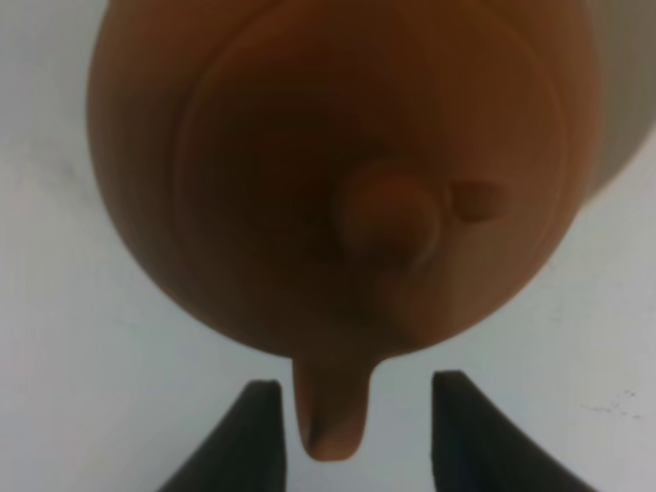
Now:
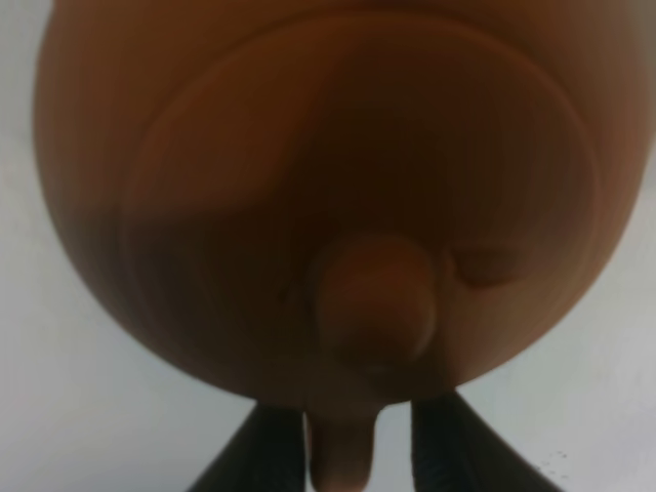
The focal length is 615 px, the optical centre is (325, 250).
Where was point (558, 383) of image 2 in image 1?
[609, 318]
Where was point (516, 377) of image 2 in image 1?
[566, 317]
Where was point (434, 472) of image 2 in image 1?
on the gripper
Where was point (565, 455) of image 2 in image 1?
[631, 390]
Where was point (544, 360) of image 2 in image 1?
[591, 296]
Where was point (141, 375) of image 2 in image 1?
[222, 358]
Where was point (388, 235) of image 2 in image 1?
[388, 162]
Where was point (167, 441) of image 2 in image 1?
hidden
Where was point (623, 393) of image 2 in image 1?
out of view
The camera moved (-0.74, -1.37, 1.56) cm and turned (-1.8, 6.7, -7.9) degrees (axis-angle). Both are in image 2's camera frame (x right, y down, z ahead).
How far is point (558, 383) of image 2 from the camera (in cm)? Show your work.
Same point in image 1: (609, 318)
Lens distortion: small
With the camera's turn undone = (609, 318) rotated by (1.8, -6.7, 7.9) degrees = (515, 328)
Disparity in y = 328 − 383 = -55 px
Pixels from centre = 328 − 250 = 78 px
Depth = (focal length × move down − pixels from centre × move ahead) ÷ disparity = (615 × (-1.37) − 78 × 1.56) ÷ (-55) = (-842.55 − 121.68) ÷ (-55) = -964.23 ÷ (-55) = 17.5 cm
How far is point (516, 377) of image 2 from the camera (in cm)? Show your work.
Same point in image 1: (566, 317)
Lens distortion: small
With the camera's turn undone = (566, 317) rotated by (1.8, -6.7, 7.9) degrees = (476, 322)
Disparity in y = 322 − 377 = -55 px
Pixels from centre = 322 − 250 = 72 px
Depth = (focal length × move down − pixels from centre × move ahead) ÷ disparity = (615 × (-1.37) − 72 × 1.56) ÷ (-55) = (-842.55 − 112.32) ÷ (-55) = -954.87 ÷ (-55) = 17.4 cm
